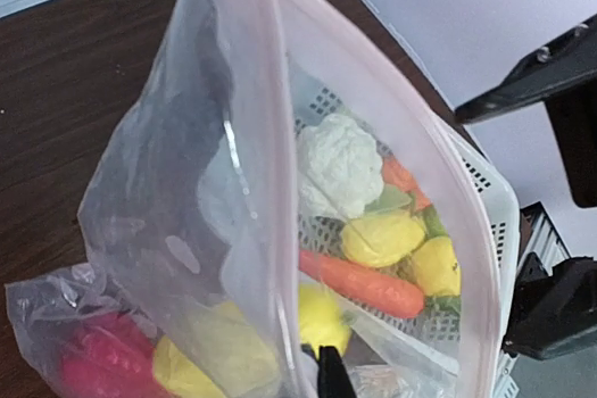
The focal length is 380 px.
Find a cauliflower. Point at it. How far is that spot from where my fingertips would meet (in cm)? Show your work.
Where the fingertips would meet: pixel (316, 362), depth ≈ 9.3 cm
Cauliflower: pixel (339, 158), depth ≈ 38.9 cm
Ahead = object depth − fingertip depth = 38.9 − 9.3 = 29.6 cm
Right of the fingertips ≈ 2.7 cm
Down from the fingertips ≈ -5.8 cm
Straight-line distance = √(ahead² + right² + down²) = √(29.6² + 2.7² + (-5.8)²) = 30.3 cm
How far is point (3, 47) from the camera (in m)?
0.33
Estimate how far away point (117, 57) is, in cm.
39.6
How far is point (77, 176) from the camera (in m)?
0.33
